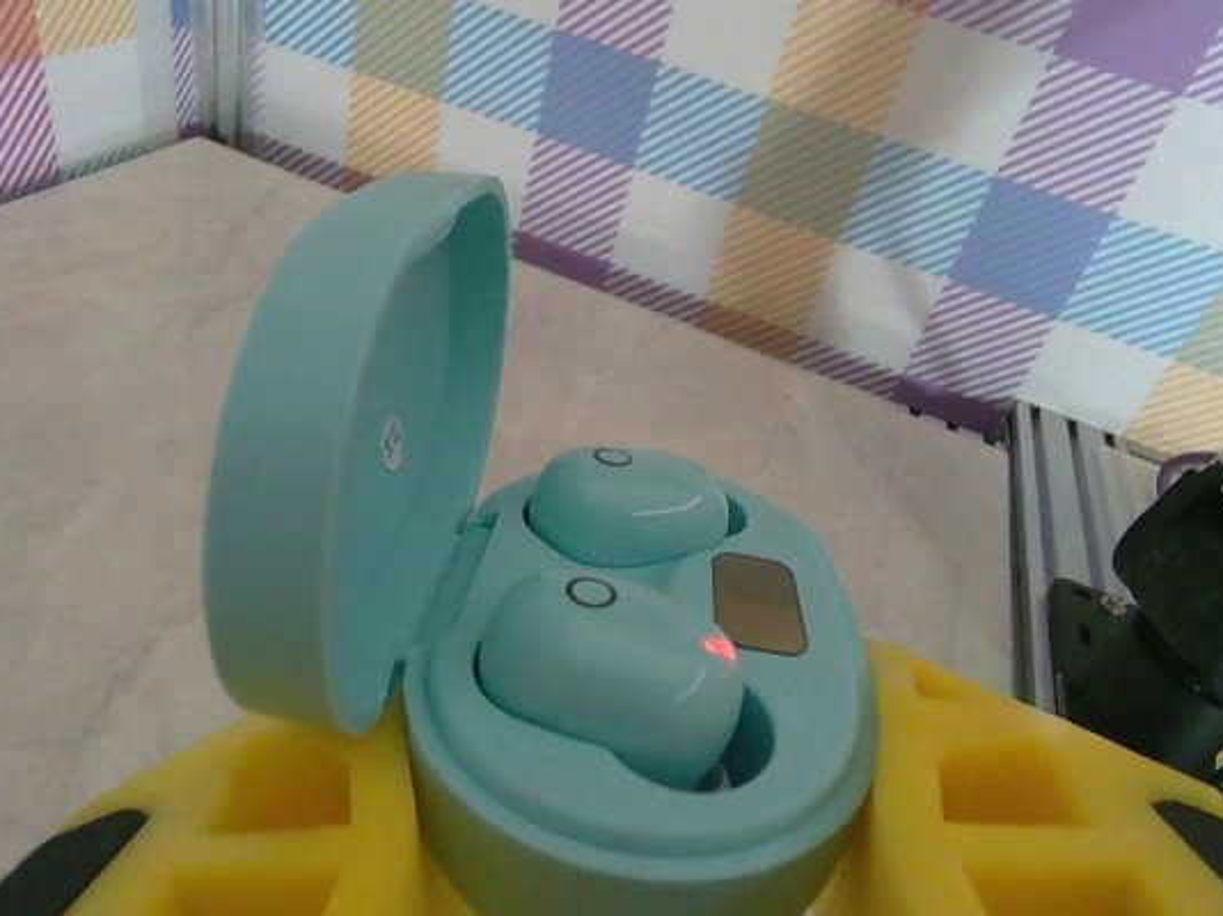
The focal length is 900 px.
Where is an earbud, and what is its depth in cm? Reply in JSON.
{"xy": [601, 662], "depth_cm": 6.5}
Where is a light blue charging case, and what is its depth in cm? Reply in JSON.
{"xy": [358, 573], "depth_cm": 7.4}
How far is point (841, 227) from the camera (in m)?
0.70
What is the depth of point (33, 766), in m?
0.32
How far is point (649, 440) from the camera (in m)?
0.56
